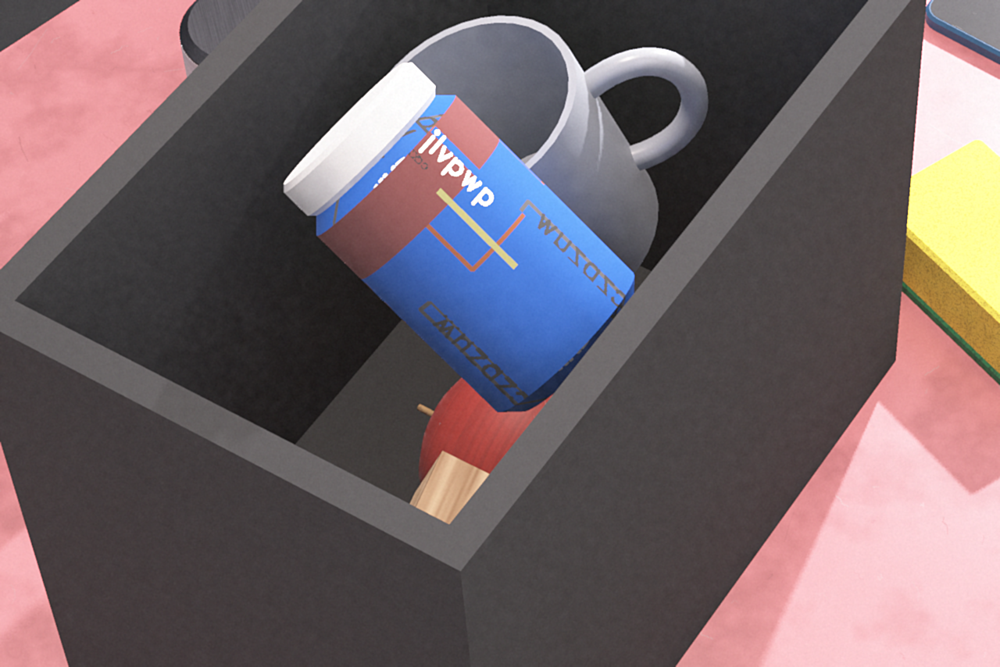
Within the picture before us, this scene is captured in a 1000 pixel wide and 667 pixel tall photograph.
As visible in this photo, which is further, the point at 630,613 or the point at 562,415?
the point at 630,613

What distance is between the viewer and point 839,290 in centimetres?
111.4

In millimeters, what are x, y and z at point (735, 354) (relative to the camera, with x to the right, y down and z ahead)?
(83, 7, 1039)

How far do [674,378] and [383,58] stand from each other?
0.211m

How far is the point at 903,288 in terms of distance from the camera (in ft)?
4.071

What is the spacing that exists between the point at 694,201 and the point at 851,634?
0.625ft

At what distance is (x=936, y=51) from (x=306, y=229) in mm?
346

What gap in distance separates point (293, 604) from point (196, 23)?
0.292 meters

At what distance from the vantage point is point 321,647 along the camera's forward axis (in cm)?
99.7

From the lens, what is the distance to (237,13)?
1179 millimetres

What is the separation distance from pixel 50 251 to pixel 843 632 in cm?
35.1

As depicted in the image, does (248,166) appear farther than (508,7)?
No

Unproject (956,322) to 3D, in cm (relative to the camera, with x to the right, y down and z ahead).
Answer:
(18.8, -0.4, 121.5)

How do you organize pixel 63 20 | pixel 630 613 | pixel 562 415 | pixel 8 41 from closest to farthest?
pixel 562 415 → pixel 630 613 → pixel 63 20 → pixel 8 41

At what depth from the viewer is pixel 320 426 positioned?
1.211 m

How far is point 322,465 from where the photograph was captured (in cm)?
92.8

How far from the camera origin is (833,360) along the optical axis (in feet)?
3.754

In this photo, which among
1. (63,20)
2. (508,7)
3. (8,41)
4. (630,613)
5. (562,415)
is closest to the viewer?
(562,415)

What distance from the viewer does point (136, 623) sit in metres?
1.075

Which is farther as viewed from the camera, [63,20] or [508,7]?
[63,20]

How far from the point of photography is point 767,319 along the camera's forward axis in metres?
1.054

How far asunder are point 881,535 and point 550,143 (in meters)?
0.240

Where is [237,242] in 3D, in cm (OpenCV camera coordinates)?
(-9.7, -3.4, 109.3)
